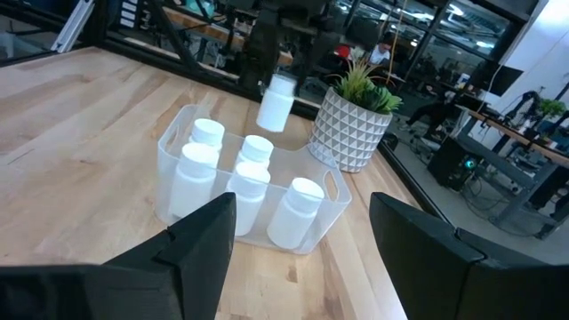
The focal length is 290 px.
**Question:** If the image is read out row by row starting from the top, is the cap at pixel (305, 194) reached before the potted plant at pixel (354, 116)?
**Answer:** no

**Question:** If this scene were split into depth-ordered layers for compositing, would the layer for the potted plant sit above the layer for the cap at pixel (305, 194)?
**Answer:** no

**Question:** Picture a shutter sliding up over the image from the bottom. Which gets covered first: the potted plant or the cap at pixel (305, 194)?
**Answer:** the cap

